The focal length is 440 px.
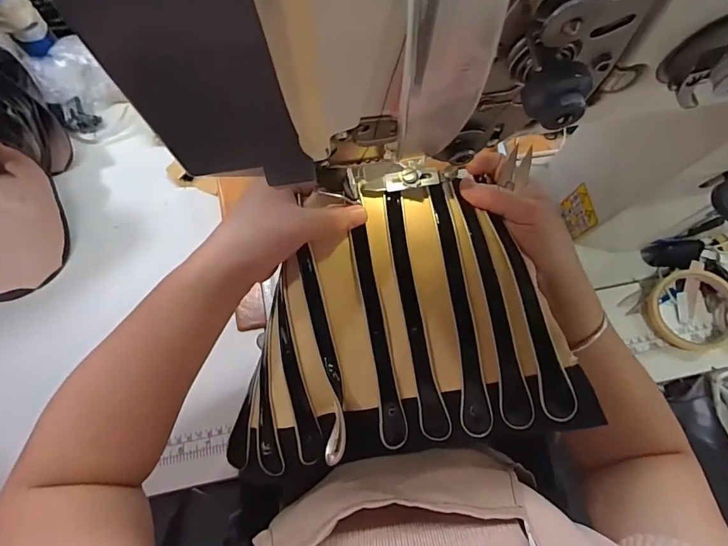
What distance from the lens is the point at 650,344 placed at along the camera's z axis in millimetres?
471

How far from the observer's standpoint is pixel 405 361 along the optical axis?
12.78 inches

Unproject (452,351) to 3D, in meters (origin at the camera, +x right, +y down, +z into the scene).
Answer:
(0.065, 0.057, 0.317)

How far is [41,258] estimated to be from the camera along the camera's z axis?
515mm

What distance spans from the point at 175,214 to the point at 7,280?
0.614ft

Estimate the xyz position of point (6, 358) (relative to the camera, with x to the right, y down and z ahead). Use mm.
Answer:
(-390, 94, 494)

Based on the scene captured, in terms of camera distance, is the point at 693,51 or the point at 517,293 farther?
the point at 517,293

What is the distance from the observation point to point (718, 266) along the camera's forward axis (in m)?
0.49

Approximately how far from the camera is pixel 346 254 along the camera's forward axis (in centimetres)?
32.7

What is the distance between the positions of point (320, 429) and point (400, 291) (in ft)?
0.41

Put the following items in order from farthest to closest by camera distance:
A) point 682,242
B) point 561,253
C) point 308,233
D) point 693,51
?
1. point 682,242
2. point 561,253
3. point 308,233
4. point 693,51

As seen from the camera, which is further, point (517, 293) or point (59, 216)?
point (59, 216)

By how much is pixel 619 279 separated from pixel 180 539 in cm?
106.7

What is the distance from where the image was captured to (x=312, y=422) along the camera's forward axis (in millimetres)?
335

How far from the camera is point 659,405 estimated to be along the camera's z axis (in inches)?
14.10

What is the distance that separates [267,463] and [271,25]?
303 millimetres

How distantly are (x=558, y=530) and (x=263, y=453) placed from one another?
0.700 ft

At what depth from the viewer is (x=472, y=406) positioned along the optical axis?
318mm

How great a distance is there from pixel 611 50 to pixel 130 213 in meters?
0.54

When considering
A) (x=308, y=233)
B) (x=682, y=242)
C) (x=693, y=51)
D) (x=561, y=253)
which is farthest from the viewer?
(x=682, y=242)

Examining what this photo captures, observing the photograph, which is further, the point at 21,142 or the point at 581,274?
the point at 21,142

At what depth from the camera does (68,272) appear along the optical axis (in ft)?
1.71

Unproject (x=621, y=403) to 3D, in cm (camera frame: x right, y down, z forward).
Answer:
(21.8, 11.0, 35.9)
